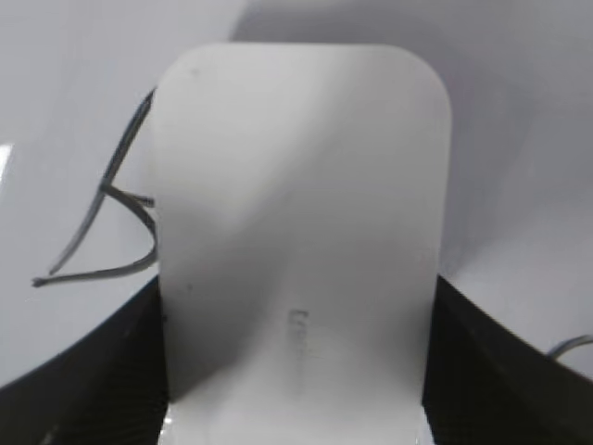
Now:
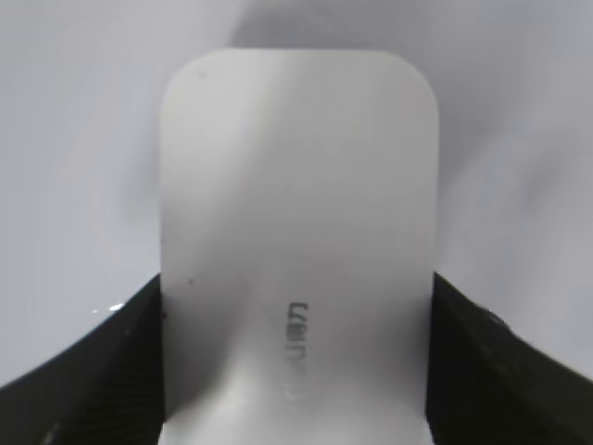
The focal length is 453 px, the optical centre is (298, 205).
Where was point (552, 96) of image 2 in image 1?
out of view
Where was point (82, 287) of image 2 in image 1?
hidden
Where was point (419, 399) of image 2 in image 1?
moved
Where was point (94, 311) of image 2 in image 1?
hidden
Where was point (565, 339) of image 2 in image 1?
out of view
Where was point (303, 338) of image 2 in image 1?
moved
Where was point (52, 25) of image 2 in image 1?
out of view
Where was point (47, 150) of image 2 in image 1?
[112, 130]
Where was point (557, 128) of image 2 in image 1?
out of view
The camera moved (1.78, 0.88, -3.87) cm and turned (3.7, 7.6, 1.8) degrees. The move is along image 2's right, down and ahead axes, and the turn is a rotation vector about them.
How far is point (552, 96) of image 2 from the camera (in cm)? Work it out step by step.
Same point in image 1: out of view, so can't triangulate
Depth ≈ 18.7 cm
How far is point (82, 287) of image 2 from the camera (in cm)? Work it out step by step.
Same point in image 1: hidden, so can't triangulate
Depth ≈ 19.3 cm
